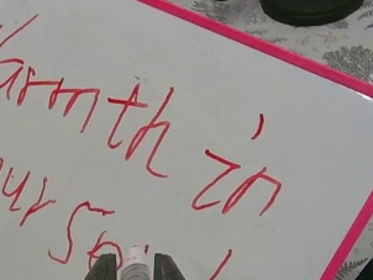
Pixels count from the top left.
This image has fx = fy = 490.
Comparing pixel (299, 161) and pixel (104, 27), the more distant object is pixel (104, 27).
Pixel (174, 32) appears at a camera distance of 0.299 meters.
From the look of it, pixel (225, 56) is 0.287 meters from the camera.
Pixel (195, 64) lies at a distance from pixel (104, 27) of about 0.068 meters.
Along the camera's viewing axis, pixel (301, 235) is 0.261 meters out.
From where the picture was taken, pixel (195, 64) is about 0.293 meters away.
